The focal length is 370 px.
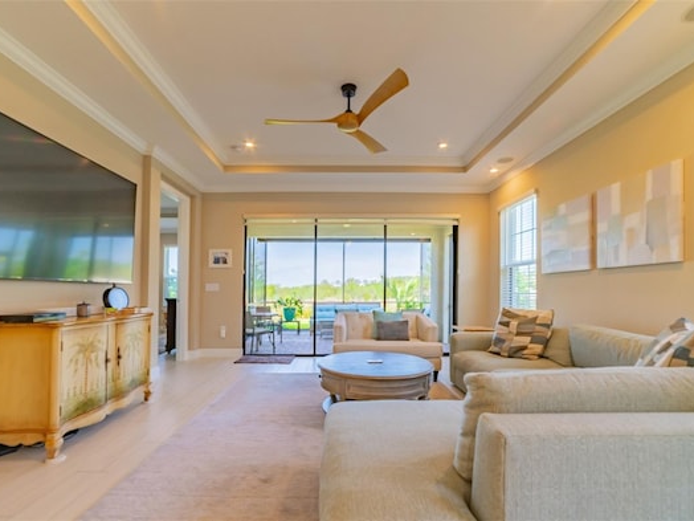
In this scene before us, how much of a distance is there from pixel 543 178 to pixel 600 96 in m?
1.38

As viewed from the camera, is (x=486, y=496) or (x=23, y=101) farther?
(x=23, y=101)

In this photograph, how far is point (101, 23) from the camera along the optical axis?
2.34 m

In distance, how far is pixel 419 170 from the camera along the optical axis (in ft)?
18.1

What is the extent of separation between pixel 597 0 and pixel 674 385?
232 cm

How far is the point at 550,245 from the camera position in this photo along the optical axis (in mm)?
4314

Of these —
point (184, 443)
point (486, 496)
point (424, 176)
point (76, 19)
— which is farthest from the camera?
point (424, 176)

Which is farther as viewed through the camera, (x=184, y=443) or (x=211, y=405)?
(x=211, y=405)

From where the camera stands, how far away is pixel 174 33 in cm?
258

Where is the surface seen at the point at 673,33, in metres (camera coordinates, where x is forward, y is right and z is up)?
(2.45, 2.01, 1.40)

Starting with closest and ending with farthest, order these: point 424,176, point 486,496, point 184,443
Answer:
point 486,496 → point 184,443 → point 424,176

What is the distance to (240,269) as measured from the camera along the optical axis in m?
5.95

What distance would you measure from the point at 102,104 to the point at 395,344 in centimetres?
396

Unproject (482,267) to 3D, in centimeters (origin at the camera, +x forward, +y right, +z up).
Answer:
(623, 219, -11)

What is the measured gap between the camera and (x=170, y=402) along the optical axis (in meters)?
3.47

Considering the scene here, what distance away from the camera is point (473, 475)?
1177 mm

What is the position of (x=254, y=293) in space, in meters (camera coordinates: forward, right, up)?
(6.25, -1.60, -0.57)

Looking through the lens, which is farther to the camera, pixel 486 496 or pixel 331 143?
pixel 331 143

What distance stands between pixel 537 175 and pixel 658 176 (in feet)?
6.13

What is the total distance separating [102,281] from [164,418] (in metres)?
1.37

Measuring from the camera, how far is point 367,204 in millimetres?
6099

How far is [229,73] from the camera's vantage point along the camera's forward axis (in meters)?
3.11

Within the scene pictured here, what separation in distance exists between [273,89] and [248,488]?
10.3 ft
